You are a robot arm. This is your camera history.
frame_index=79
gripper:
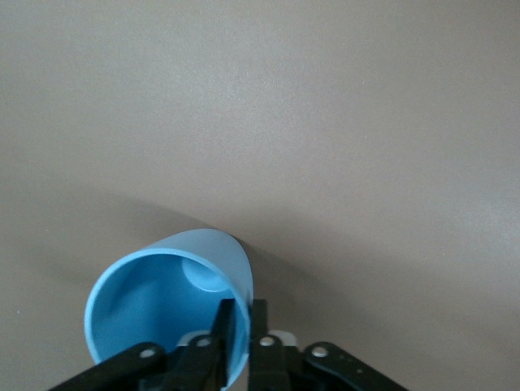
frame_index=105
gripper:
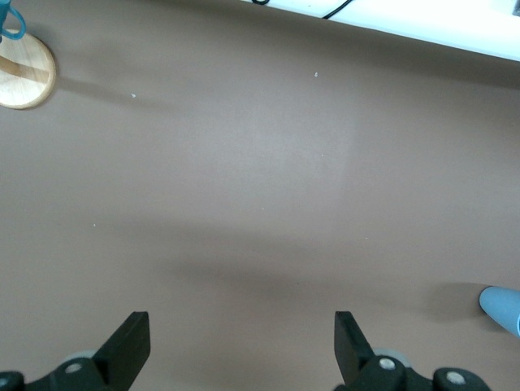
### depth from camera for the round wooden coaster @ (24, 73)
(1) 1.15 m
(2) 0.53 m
2

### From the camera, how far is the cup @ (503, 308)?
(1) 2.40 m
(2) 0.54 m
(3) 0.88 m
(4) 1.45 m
2

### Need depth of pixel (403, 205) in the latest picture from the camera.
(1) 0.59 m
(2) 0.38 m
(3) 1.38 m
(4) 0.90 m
1

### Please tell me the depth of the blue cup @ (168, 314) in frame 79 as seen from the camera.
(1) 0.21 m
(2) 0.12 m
1

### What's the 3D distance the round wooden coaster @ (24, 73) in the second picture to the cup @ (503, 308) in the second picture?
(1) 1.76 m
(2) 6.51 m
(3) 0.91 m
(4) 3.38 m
3

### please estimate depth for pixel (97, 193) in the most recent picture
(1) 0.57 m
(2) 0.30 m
1

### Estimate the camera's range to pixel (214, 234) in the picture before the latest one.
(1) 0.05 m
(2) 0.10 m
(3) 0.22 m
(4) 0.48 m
3

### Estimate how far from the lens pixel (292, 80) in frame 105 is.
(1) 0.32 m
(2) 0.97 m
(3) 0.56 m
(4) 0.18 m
3

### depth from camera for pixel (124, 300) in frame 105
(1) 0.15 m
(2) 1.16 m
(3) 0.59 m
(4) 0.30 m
3

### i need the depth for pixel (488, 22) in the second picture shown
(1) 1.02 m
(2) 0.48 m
2

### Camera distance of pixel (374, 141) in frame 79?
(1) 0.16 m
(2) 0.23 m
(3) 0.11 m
2

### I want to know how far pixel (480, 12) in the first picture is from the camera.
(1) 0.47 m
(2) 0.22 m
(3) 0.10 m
2

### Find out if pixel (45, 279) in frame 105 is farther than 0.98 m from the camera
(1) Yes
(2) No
2

